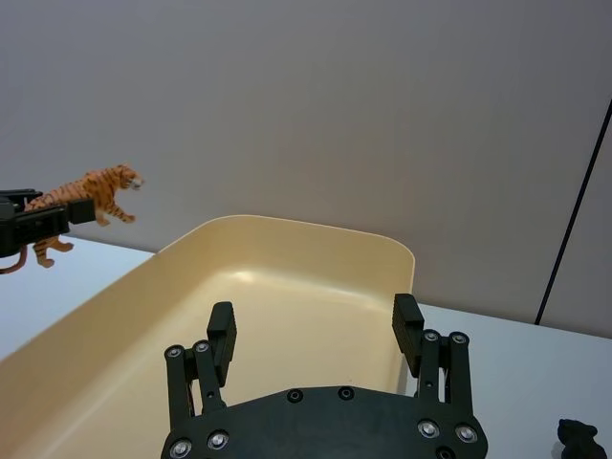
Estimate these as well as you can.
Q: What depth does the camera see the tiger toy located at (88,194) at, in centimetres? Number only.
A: 29.3
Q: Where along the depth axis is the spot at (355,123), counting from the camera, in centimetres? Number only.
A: 38.8
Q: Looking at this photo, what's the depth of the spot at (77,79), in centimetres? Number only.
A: 44.5
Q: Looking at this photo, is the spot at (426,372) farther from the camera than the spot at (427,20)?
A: Nope
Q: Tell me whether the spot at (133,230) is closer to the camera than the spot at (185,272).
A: Nope
